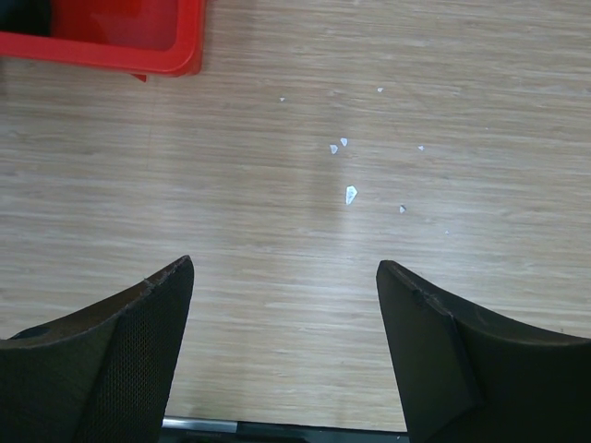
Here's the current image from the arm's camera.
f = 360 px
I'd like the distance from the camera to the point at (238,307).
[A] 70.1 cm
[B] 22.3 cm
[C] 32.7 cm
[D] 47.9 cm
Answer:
C
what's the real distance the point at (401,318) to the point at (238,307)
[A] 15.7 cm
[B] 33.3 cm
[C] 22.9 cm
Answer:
C
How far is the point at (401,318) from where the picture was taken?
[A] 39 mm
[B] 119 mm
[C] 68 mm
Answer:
B
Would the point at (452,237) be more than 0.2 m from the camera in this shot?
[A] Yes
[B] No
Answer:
A
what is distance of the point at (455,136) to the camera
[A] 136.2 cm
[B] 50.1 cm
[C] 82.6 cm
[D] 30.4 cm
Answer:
D
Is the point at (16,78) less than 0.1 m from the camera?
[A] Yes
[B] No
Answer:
B
